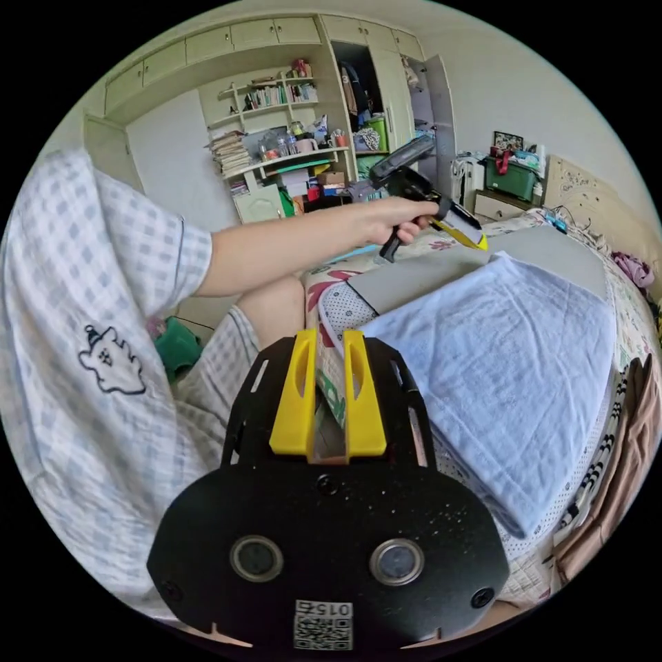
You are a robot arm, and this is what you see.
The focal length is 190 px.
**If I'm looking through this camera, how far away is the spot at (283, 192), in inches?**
71.2

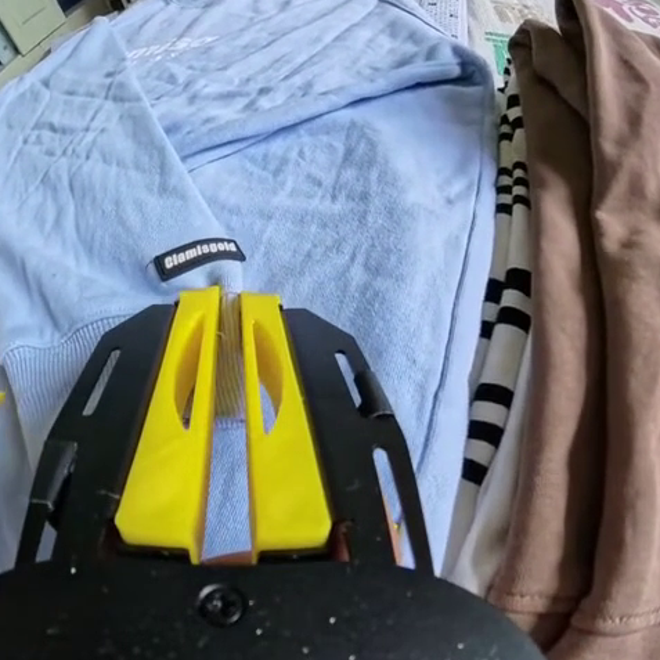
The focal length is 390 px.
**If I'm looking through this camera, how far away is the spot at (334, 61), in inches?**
11.0

